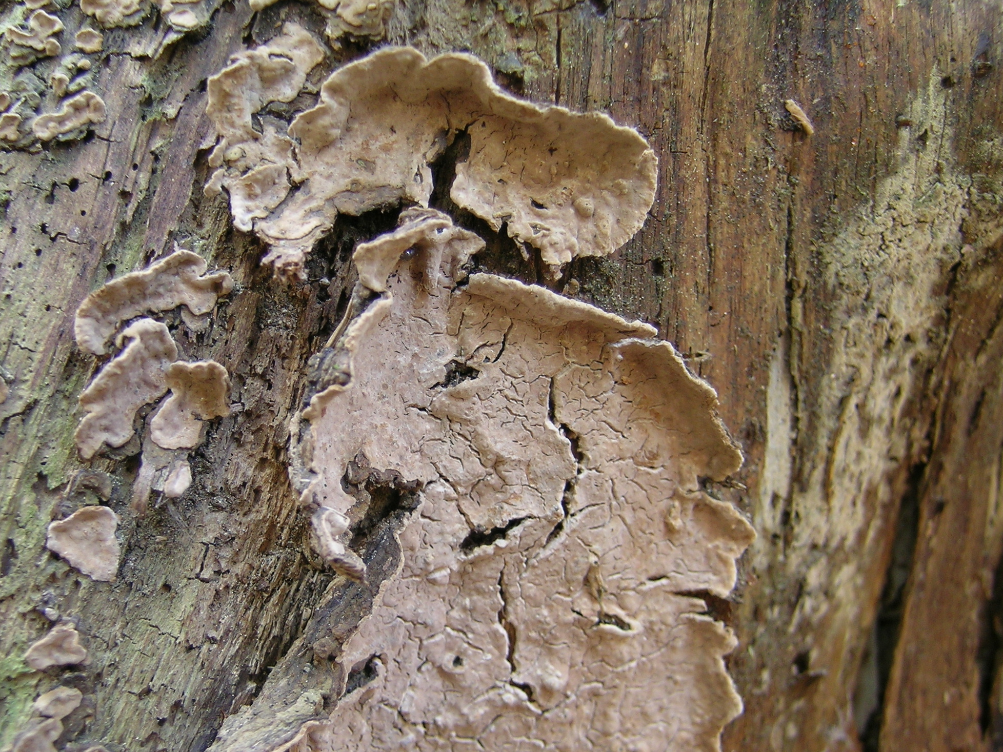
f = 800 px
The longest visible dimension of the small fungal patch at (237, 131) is 0.031 m.
